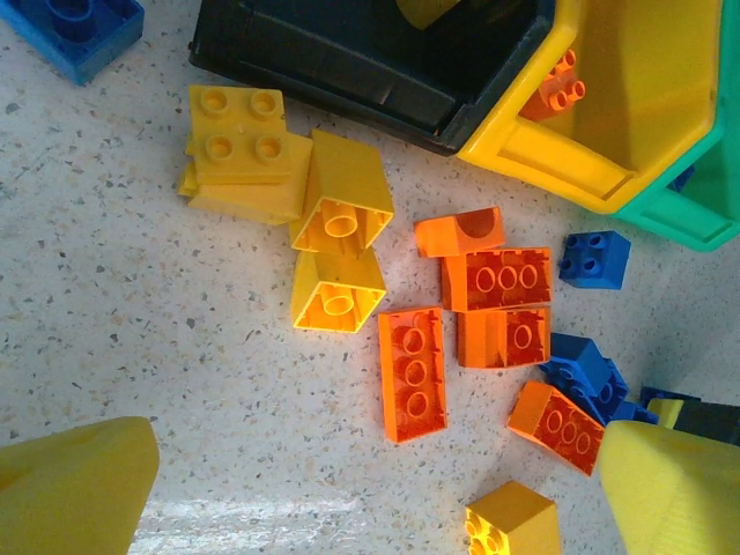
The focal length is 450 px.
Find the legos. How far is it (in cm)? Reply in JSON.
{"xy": [411, 372], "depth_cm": 22.7}
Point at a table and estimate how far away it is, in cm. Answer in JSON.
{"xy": [139, 335], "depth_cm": 17.4}
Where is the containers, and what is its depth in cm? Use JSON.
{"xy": [555, 162], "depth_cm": 22.8}
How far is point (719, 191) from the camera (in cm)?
31.9
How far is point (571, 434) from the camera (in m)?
0.27
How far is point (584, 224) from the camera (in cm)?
30.4
